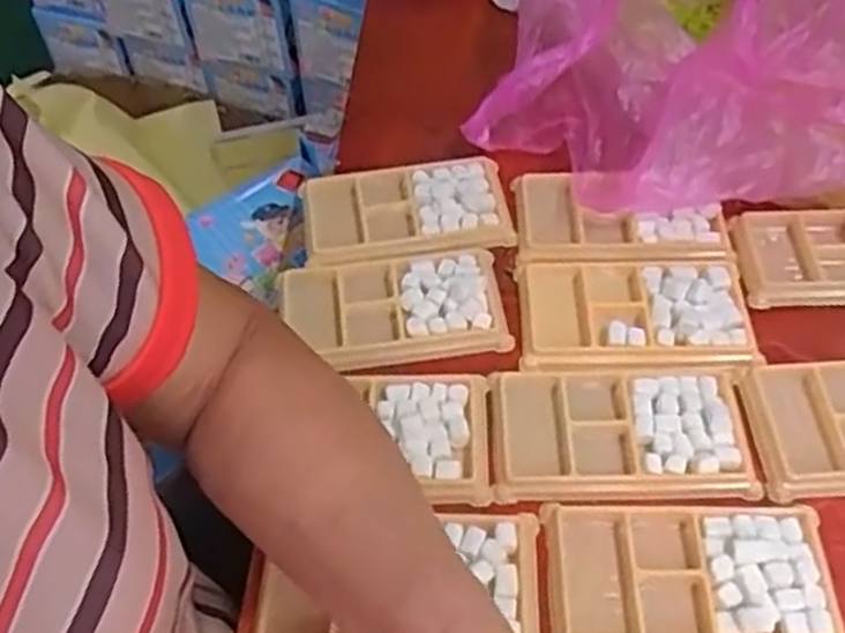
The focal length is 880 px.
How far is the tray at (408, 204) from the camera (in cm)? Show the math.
Edge pixels: (304, 220), (505, 200)
Real size ~ 13.6 cm
Apparent size = sqrt((505 - 304)**2 + (220 - 200)**2) = 202 px
Distance = focal length * real size / apparent size = 880 * 13.6 / 202 = 59.2 cm
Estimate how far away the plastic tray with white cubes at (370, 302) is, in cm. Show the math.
Edge pixels: (283, 320), (499, 294)
Real size ~ 13.3 cm
Apparent size = sqrt((499 - 283)**2 + (320 - 294)**2) = 218 px
Distance = focal length * real size / apparent size = 880 * 13.3 / 218 = 53.7 cm
